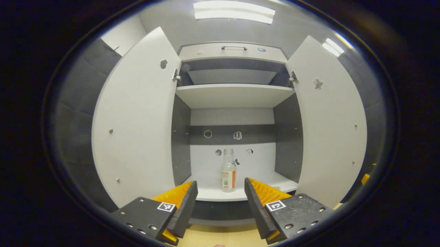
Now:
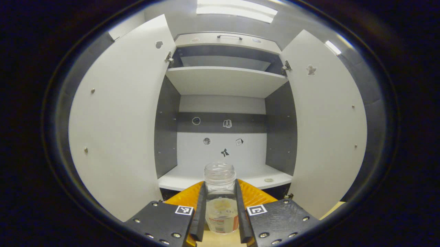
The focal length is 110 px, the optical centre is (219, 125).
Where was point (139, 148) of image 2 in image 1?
[159, 167]
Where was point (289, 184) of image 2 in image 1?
[294, 191]
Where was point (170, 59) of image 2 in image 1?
[177, 77]
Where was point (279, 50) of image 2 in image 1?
[285, 59]
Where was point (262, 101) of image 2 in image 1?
[271, 111]
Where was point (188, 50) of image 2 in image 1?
[194, 64]
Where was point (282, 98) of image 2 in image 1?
[289, 108]
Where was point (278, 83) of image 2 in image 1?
[285, 95]
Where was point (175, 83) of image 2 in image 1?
[185, 99]
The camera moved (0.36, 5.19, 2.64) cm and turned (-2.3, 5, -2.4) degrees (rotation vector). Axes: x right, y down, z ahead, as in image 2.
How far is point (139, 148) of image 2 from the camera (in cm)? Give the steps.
Match in image 1: (159, 167)
Lens distortion: too large to triangulate
Estimated depth ~ 21.4 cm
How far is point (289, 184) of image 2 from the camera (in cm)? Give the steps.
Match in image 1: (294, 191)
Lens distortion: too large to triangulate
Estimated depth ~ 30.4 cm
